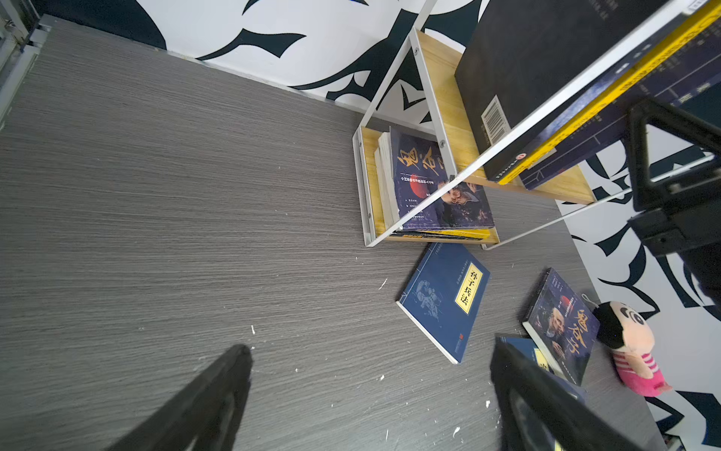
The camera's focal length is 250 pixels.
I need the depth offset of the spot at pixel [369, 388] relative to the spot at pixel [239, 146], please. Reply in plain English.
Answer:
-5.2 cm.
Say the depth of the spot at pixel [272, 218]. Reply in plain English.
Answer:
The camera is 35.5 cm from the spot at pixel [272, 218].
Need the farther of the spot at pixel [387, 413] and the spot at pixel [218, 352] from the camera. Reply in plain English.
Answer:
Farther: the spot at pixel [387, 413]
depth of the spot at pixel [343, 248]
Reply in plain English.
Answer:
The camera is 38.8 cm from the spot at pixel [343, 248].
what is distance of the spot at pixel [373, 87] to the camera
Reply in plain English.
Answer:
I'd estimate 52.9 cm.
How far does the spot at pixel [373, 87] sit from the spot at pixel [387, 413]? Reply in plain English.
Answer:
My estimate is 53.1 cm.
